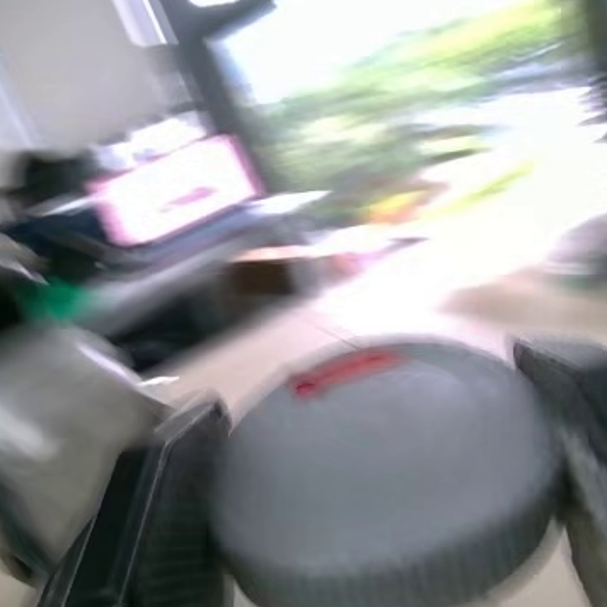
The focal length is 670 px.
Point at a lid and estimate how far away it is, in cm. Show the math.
Pixel: (387, 473)
Edge pixels: (220, 544), (550, 426)
Apparent span = √((550 − 220)² + (544 − 426)²) = 350 px
True span ≈ 4.3 cm
Distance from the camera = focal length × true span / apparent span = 670 × 4.3 / 350 = 8.2 cm
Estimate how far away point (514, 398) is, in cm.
8.8
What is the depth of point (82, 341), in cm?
26.4
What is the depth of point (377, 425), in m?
0.091
